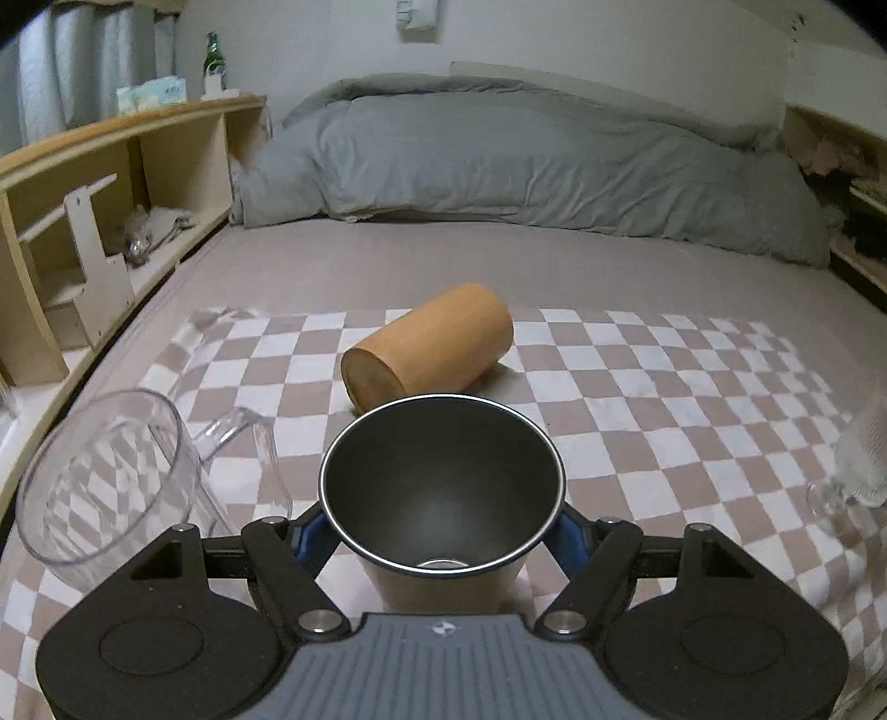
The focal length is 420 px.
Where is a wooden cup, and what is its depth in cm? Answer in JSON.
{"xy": [442, 346], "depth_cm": 27.2}
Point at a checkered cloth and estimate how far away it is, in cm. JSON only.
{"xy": [676, 421], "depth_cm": 31.0}
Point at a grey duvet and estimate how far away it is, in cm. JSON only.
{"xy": [454, 148], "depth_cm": 81.1}
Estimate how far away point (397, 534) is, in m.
0.17
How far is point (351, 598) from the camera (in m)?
0.20
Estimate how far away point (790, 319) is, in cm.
65.8
